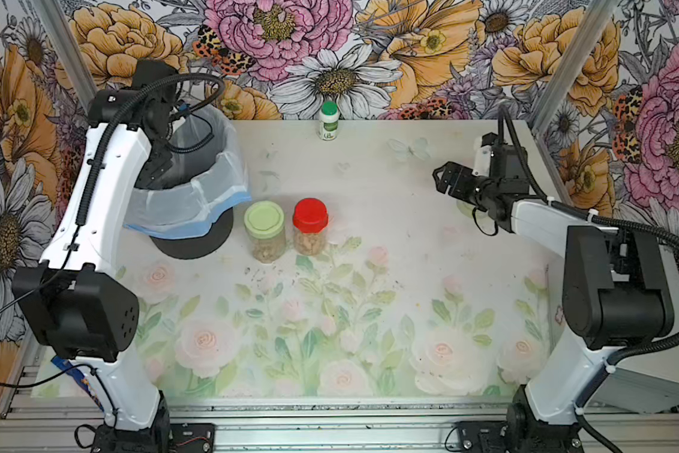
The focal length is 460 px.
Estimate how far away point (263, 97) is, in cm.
120.8
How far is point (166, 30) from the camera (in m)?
1.05
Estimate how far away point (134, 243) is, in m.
1.00
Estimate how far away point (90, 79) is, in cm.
114.8
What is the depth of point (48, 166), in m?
1.01
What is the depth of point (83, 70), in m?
1.11
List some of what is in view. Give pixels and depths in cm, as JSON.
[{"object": "red-lid peanut jar", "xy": [310, 214], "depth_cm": 92.8}, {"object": "small green-cap white bottle", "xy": [329, 112], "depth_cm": 113.3}]
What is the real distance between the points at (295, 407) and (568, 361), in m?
0.46
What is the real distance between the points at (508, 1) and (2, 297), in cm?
119.8
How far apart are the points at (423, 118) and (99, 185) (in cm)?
97.1
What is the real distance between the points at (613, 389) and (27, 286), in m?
0.82
